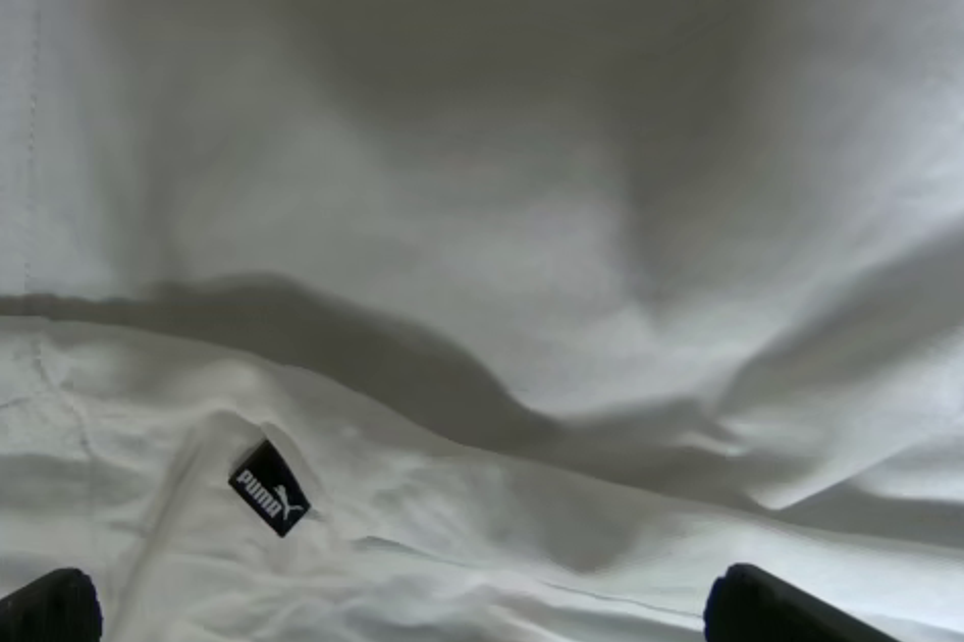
Operator: In a straight line, how far is the fabric at (640,233) from the fingertips?
1) 82 mm 2) 178 mm
Robot: 1
Operator: How far from the camera would you say the small black label at (265,486) is?
1) 72 mm 2) 296 mm 3) 146 mm 4) 599 mm
Robot: 3
Operator: Check: the small black label at (265,486) lies to the left of the end effector?
1) Yes 2) No
Robot: 1
